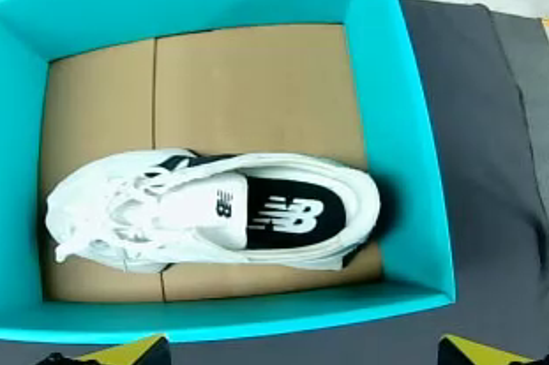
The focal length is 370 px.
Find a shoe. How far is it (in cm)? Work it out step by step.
Pixel: (135, 212)
Endpoints: (212, 156), (212, 261)
Span in the image = 261 − 156 = 105 px
Physical span ≈ 7.5 cm
Depth = focal length × physical span / span in the image = 370 × 7.5 / 105 = 26.4 cm
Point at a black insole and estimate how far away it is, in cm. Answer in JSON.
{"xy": [292, 214], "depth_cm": 30.2}
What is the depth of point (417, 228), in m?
0.258
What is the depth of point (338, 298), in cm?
27.0
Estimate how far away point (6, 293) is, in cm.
25.0
